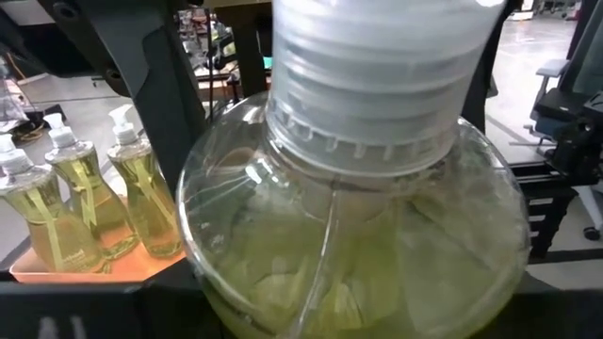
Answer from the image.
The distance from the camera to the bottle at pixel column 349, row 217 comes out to 7 centimetres.
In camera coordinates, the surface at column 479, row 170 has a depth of 8 centimetres.
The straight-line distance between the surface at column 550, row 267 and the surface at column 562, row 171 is 117 centimetres.
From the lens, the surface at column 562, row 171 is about 60 centimetres away.
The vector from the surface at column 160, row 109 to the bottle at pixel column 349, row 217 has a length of 6 centimetres.
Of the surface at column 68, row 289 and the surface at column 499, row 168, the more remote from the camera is the surface at column 499, row 168.
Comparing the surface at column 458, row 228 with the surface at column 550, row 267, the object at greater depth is the surface at column 550, row 267.
